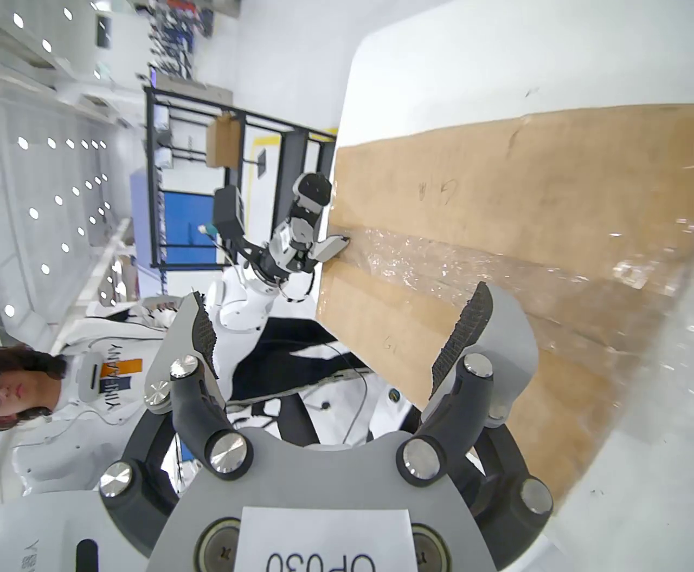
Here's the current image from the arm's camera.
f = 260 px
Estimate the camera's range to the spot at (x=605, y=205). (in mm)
116
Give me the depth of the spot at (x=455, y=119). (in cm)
34.8
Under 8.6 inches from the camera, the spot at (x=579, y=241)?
Yes
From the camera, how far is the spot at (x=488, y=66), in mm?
301
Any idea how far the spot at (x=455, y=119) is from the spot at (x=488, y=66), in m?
0.070
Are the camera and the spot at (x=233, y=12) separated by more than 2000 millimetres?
Yes
